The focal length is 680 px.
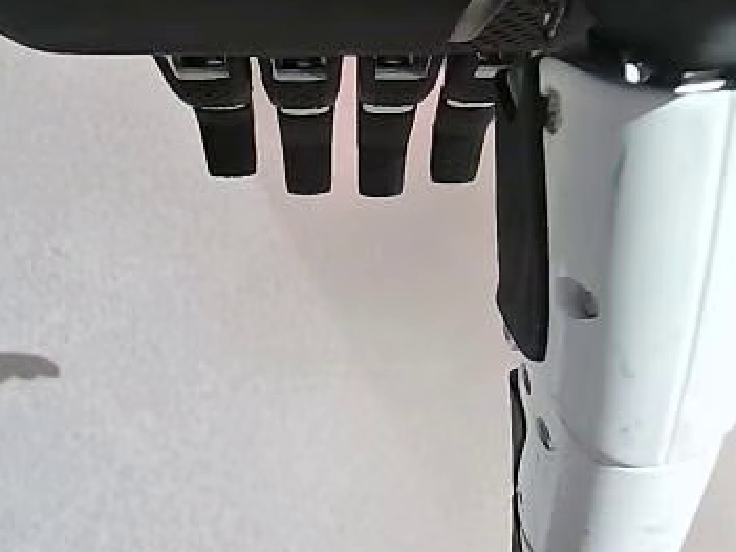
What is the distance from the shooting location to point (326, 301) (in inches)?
34.64

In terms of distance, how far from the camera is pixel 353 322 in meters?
0.90

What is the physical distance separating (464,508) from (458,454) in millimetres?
69

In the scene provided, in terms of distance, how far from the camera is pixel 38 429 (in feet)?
1.91

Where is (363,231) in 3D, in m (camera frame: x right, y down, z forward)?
(-0.006, -0.064, 0.979)

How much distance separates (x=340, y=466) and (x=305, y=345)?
14.5 centimetres

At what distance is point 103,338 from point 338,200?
0.41 m

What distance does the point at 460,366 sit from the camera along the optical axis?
1.02 metres

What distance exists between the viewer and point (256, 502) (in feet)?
2.31

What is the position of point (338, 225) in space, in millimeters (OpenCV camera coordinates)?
(-40, -70, 947)

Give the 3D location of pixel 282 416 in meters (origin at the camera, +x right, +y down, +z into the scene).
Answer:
(-0.095, 0.155, 0.766)

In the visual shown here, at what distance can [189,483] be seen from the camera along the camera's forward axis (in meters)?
0.66

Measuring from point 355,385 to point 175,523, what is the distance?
11.47 inches

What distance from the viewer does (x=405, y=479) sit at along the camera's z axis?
0.86m

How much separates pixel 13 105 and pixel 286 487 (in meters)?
0.48

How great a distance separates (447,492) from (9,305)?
0.57m

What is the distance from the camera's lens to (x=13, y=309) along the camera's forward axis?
596 millimetres

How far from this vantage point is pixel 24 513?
553 millimetres
